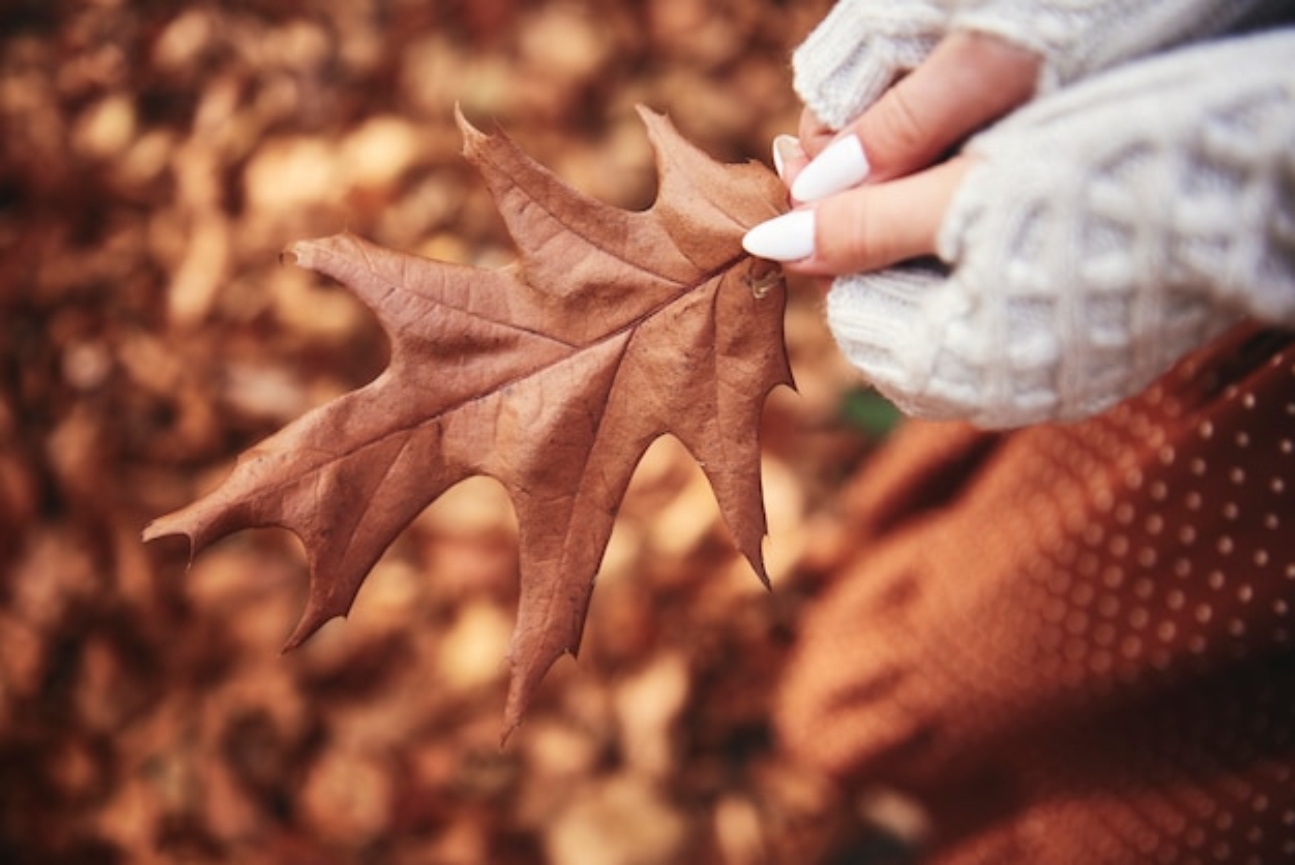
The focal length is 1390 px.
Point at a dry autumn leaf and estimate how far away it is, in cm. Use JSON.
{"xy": [530, 383], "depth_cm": 28.3}
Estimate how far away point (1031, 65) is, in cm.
24.4
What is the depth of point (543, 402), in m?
0.28
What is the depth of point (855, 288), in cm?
27.0
